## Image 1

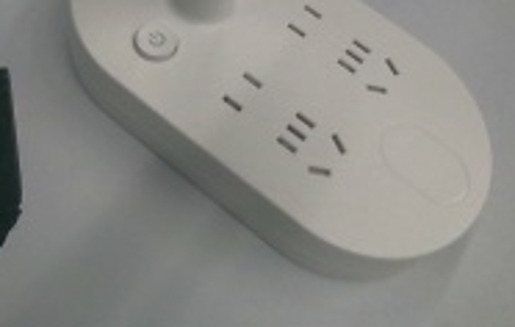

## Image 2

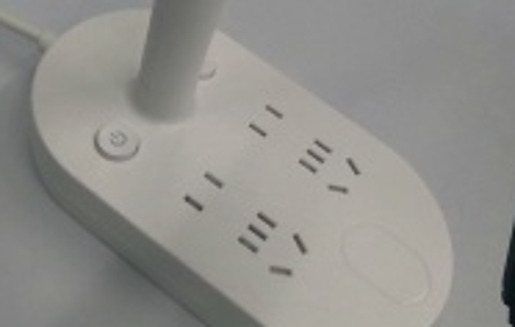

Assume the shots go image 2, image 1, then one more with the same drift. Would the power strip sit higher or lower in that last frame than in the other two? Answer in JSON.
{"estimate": "higher"}
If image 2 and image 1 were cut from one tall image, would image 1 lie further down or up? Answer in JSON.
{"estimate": "down"}
